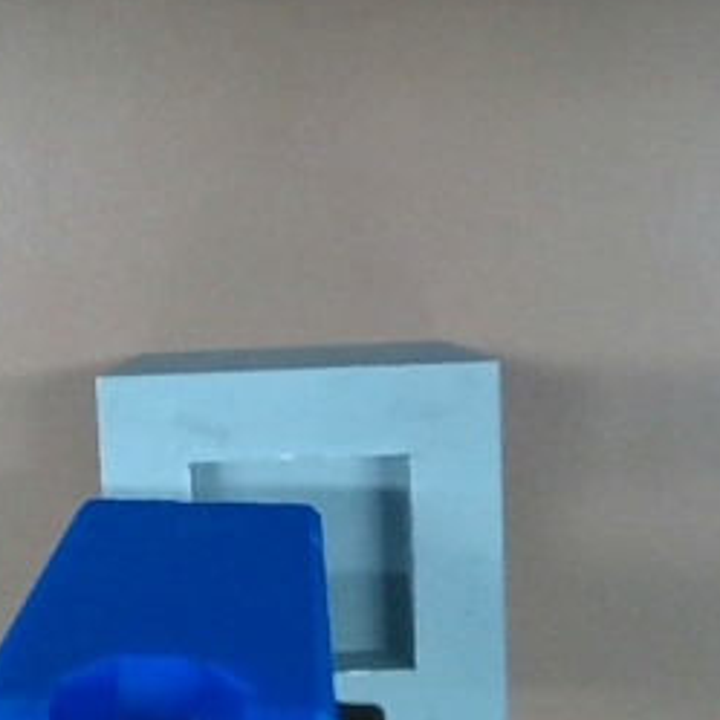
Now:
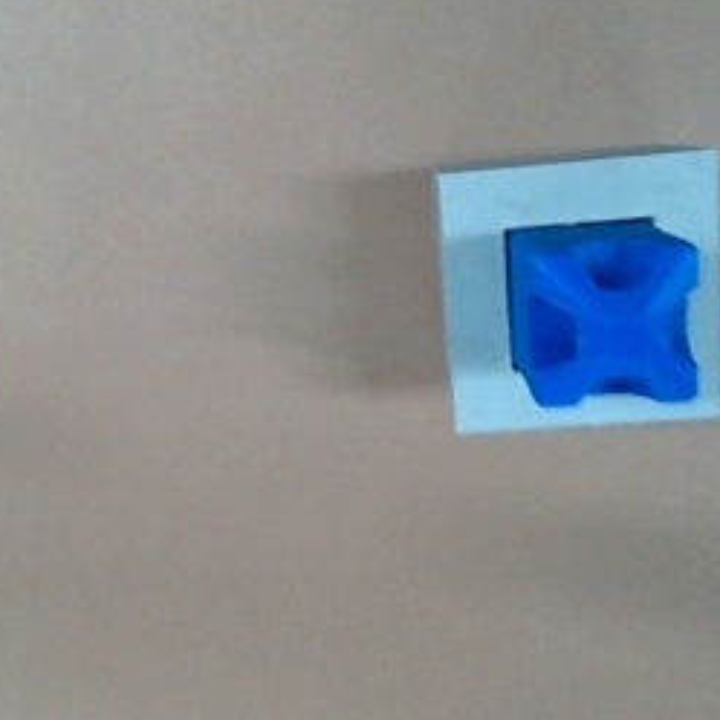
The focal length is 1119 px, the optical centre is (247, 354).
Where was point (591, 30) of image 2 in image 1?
[303, 189]
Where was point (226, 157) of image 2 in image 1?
out of view
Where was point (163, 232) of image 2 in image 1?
out of view
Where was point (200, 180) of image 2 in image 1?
out of view
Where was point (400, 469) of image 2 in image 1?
out of view
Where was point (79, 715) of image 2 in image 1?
out of view
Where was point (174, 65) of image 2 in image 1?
out of view
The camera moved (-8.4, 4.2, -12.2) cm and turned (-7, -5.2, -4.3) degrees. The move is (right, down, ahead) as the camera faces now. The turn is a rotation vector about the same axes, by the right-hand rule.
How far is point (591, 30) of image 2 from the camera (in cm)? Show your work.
Match in image 1: (303, 189)
Lens distortion: small
With the camera's turn undone = (303, 189) rotated by (7, 5.2, 4.3) degrees = (426, 53)
Shift in x = 426 - 591 = -165 px
Pixels from centre = 426 - 247 = 179 px
Depth = (focal length * move right - pixels from centre * move ahead) / shift = (1119 * (-8.4) - 179 * (-12.2)) / (-165) = (-9399.6 - (-2183.8)) / (-165) = -7215.8 / (-165) = 43.7 cm
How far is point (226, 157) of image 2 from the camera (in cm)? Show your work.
Match in image 1: out of view, so can't triangulate
Depth: about 46.0 cm
